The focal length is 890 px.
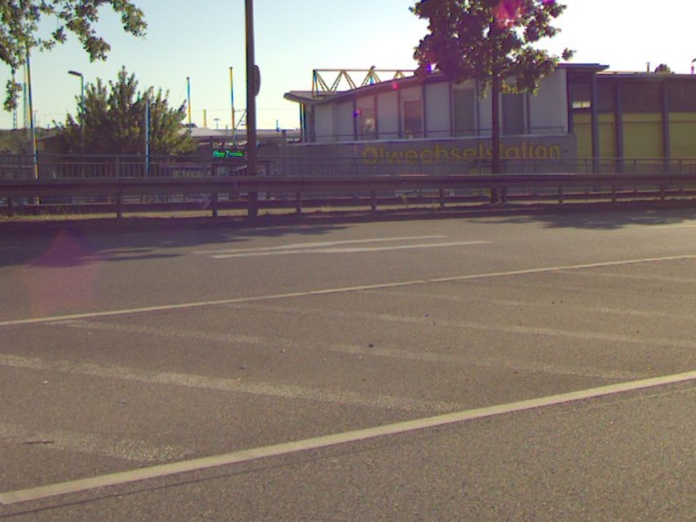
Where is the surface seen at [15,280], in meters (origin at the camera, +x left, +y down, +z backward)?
(3.48, 0.20, -9.15)

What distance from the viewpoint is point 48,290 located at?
28.2ft

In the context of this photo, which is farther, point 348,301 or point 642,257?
point 642,257

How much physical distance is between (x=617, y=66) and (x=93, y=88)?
26.5 metres

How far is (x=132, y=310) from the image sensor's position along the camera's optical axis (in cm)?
766

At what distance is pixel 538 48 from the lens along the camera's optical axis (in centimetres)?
2171

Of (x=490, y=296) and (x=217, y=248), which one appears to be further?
(x=217, y=248)

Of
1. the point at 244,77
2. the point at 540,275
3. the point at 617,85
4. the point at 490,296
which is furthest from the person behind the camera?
the point at 617,85

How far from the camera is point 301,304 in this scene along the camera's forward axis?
8277mm

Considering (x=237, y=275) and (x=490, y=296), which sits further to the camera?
(x=237, y=275)

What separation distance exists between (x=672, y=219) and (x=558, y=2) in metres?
5.26

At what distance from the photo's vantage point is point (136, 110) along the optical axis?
39.1 m

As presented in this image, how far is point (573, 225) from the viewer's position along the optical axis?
661 inches

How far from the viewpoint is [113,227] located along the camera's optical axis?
14467 millimetres

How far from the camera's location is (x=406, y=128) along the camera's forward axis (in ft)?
135

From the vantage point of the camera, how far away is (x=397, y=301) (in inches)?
337

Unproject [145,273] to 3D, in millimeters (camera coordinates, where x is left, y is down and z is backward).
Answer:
(2279, 138, -9914)

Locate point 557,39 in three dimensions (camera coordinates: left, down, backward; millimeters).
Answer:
(-5166, -5275, -22149)

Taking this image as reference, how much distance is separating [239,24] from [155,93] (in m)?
23.6

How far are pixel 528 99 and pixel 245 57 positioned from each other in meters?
26.0

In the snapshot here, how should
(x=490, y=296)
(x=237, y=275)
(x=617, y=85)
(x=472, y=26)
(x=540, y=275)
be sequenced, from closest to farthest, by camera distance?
(x=490, y=296) → (x=237, y=275) → (x=540, y=275) → (x=472, y=26) → (x=617, y=85)

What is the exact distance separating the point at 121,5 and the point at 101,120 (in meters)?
24.8

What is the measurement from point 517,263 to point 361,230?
3.94 meters
